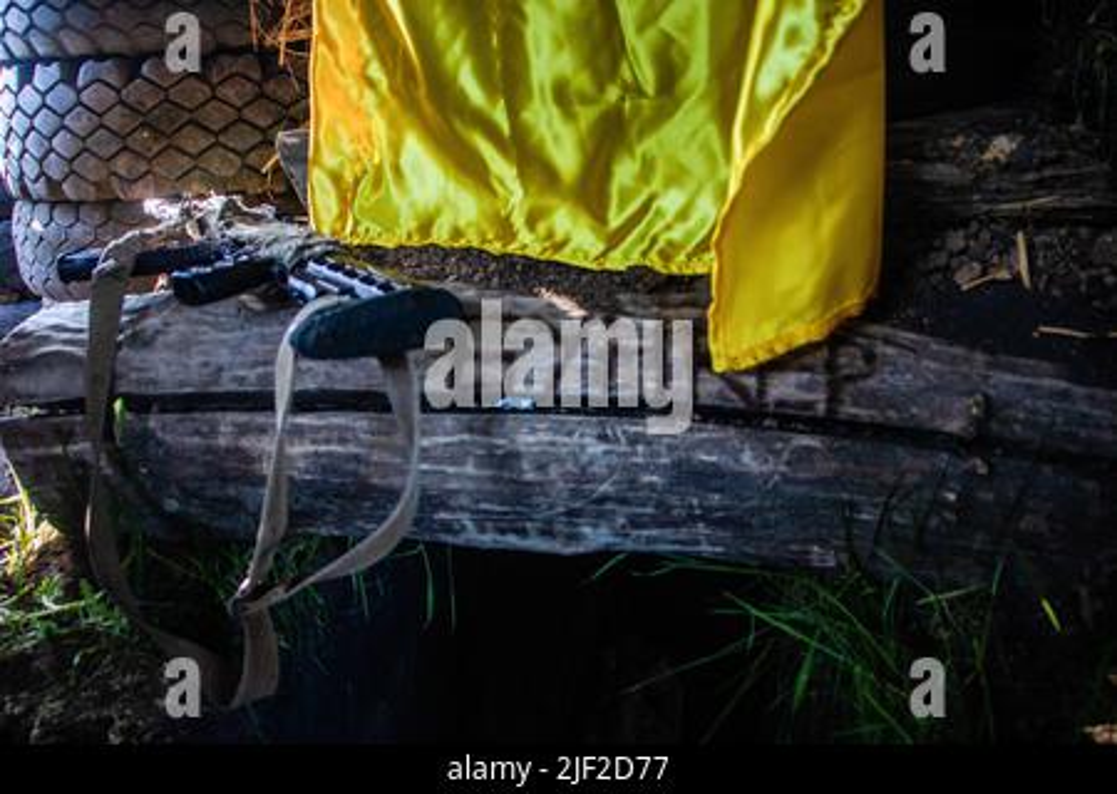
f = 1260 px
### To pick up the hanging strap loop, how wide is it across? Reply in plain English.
Maybe 32.2 centimeters.

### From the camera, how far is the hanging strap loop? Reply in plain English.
It's roughly 105.9 centimeters from the lens.

